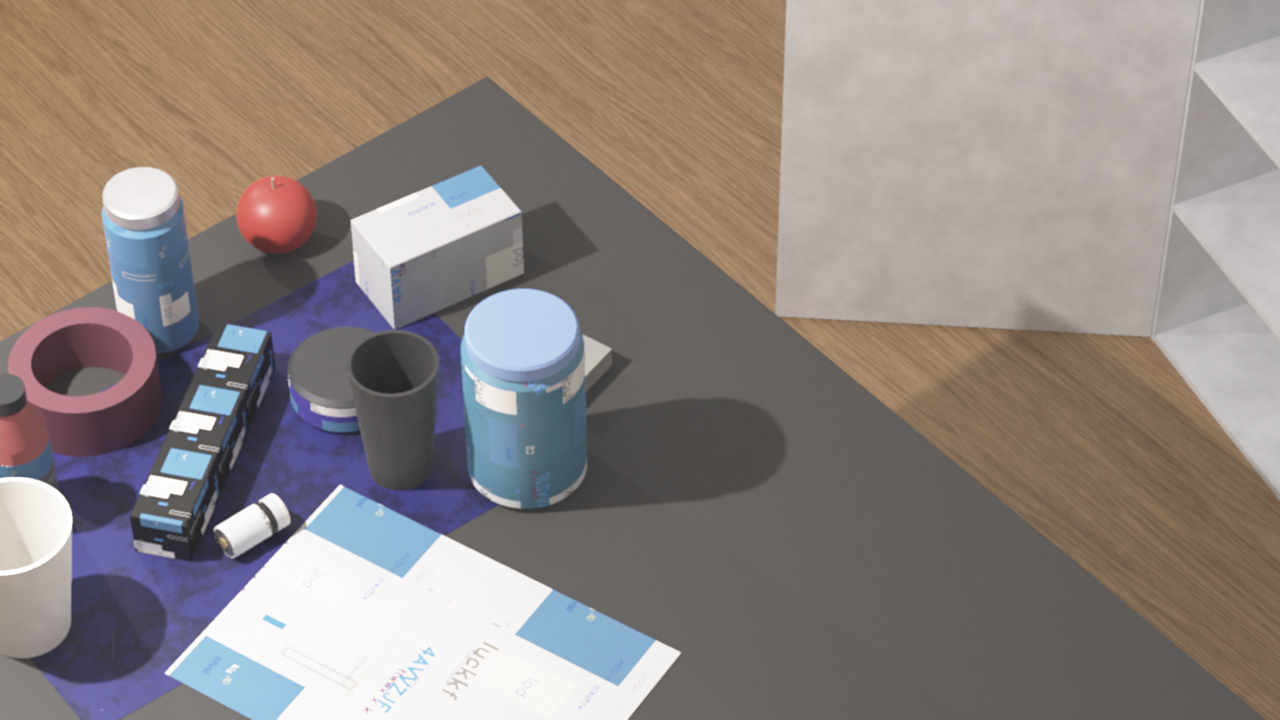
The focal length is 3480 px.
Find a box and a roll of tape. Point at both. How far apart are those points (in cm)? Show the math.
Box: pixel (438, 247), depth ≈ 265.1 cm
Roll of tape: pixel (86, 348), depth ≈ 264.4 cm
Gap in the image plane ≈ 27.8 cm
Depth gap = 265.1 - 264.4 = 0.7 cm
Straight-line distance = sqrt(gap in the image plane^2 + depth gap^2) = sqrt(27.8^2 + 0.7^2) = 27.8 cm
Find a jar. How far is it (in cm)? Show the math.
Position in the image: (524, 398)
Opposite edges: (521, 289), (526, 507)
Size in the image = sqrt((526 - 521)^2 + (507 - 289)^2) = 218 px
True size ≈ 16.5 cm
Depth = focal length * true size / size in the image = 3480 * 16.5 / 218 = 263.4 cm
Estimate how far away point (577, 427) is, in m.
2.520
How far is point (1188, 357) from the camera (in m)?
3.700
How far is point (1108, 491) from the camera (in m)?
3.580
